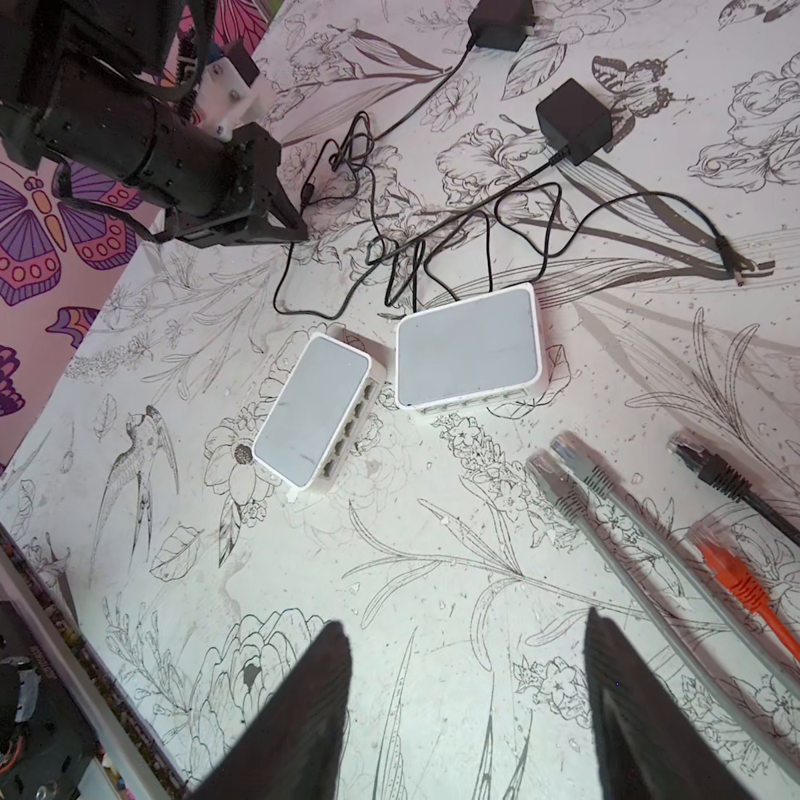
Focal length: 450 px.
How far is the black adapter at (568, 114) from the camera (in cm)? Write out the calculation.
True span ≈ 5.4 cm
Opposite edges: (551, 93), (597, 149)
Apparent span = √((597 - 551)² + (149 - 93)²) = 72 px
Depth = focal length · true span / apparent span = 450 · 5.4 / 72 = 33.8 cm
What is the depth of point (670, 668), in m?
0.22
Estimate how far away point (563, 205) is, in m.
0.34
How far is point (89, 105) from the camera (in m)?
0.26
